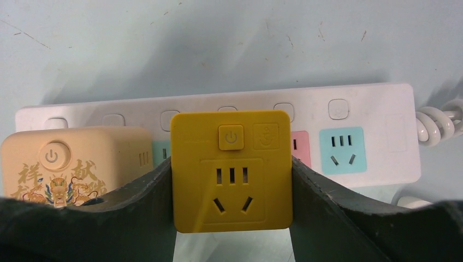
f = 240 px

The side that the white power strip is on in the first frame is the right.
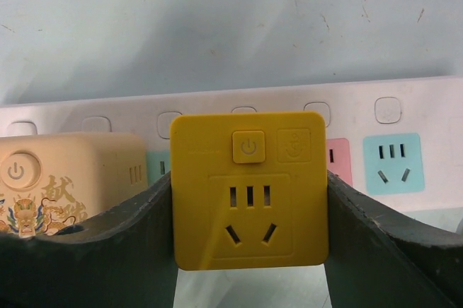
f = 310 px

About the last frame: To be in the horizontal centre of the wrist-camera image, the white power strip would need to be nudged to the left.
